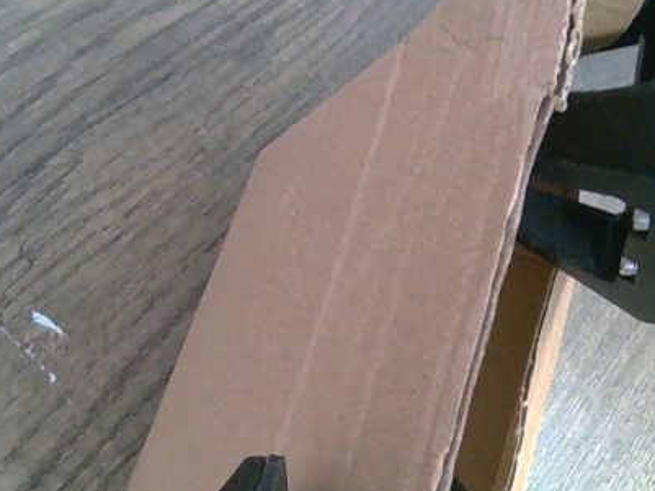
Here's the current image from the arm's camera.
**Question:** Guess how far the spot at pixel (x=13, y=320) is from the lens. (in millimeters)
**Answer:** 206 millimeters

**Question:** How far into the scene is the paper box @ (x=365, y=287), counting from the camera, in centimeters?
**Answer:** 10.7 centimeters

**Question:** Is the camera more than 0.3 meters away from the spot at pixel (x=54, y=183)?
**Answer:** no

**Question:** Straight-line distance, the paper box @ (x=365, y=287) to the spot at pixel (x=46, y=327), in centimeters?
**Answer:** 14.2 centimeters

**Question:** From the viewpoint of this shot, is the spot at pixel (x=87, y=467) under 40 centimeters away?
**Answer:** yes

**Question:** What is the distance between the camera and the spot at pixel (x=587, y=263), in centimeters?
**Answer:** 14.7 centimeters

